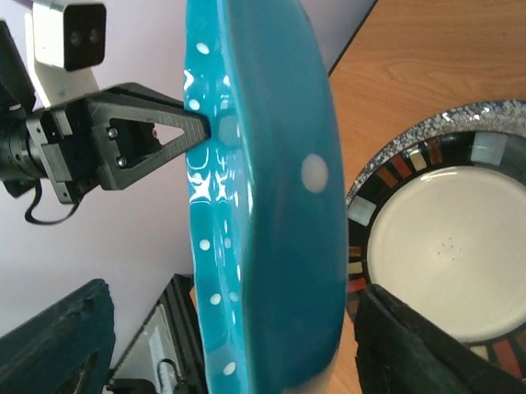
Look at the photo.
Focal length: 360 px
To aim at the plate near (267, 209), where should the TCP go, across and up or down (cm)?
0.5 cm to the right, then 3.7 cm up
